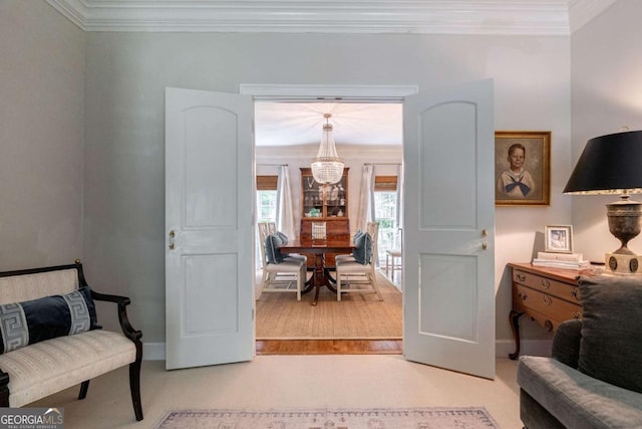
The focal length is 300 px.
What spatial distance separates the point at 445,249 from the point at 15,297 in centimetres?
277

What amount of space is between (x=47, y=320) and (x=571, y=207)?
370 centimetres

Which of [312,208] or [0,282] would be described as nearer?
[0,282]

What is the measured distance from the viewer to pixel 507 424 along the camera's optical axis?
5.58ft

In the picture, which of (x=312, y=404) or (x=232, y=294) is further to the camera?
(x=232, y=294)

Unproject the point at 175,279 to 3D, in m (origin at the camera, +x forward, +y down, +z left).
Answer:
(2.31, 0.50, 1.13)

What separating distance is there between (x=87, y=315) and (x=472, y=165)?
2.77 m

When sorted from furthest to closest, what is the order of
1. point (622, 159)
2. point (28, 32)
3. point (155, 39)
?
point (155, 39) → point (28, 32) → point (622, 159)

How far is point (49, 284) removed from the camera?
6.07ft

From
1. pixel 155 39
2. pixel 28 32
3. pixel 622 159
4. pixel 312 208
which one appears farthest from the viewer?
pixel 312 208

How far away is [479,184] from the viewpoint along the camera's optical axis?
2.23 meters

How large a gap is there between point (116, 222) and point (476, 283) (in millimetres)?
2912

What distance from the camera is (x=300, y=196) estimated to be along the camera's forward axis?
21.8ft

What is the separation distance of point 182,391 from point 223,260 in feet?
3.02

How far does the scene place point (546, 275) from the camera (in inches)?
80.5

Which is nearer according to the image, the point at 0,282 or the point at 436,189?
the point at 0,282

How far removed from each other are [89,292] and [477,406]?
2542 mm

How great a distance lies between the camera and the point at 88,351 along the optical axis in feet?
5.08

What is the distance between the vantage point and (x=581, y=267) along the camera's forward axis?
80.9 inches

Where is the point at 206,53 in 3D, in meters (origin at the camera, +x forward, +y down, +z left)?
(2.52, -1.35, 0.97)

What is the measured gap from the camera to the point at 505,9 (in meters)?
2.41

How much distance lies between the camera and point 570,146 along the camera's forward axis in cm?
247

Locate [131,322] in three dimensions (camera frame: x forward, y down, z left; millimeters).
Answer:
(2516, 902, 1589)
